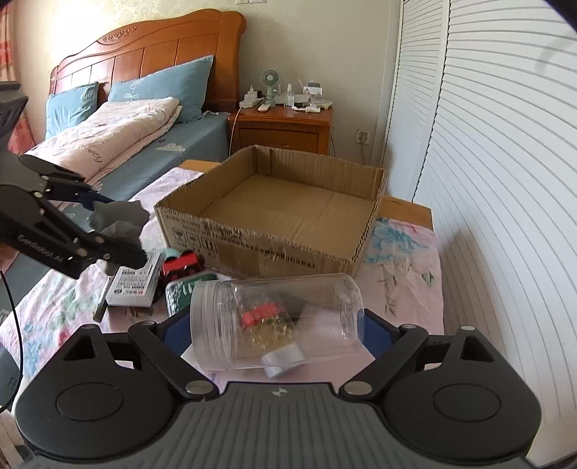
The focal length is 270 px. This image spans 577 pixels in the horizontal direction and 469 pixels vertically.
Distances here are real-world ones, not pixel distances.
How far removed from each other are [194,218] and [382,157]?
1439mm

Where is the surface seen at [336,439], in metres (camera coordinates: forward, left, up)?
(0.039, -0.010, -0.035)

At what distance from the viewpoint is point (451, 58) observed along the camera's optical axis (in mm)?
445

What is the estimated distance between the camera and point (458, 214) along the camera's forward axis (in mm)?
479

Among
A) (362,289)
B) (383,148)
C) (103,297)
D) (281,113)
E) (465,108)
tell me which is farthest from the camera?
(383,148)

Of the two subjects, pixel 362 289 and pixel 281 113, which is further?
pixel 281 113

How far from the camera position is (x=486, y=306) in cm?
33.5

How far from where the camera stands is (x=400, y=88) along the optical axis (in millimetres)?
1067

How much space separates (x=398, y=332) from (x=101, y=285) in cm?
36.4

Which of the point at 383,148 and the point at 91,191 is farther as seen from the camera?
the point at 383,148

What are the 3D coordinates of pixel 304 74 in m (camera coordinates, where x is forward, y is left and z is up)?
(1.270, -0.137, 0.955)

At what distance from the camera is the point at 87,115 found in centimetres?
128.7

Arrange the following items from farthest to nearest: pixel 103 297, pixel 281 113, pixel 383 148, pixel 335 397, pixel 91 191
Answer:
pixel 383 148 → pixel 281 113 → pixel 103 297 → pixel 91 191 → pixel 335 397

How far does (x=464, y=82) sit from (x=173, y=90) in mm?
1217

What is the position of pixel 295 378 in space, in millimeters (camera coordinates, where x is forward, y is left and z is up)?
(230, -15, -123)

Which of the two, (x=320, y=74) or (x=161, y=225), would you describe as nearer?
(x=161, y=225)

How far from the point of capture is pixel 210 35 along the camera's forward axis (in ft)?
3.516

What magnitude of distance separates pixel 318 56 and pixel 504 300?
1.437m

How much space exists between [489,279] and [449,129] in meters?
0.393

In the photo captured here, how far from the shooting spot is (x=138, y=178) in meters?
0.736

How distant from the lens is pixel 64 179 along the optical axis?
0.175 m

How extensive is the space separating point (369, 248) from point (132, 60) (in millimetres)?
1742

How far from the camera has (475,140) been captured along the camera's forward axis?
40.1 centimetres
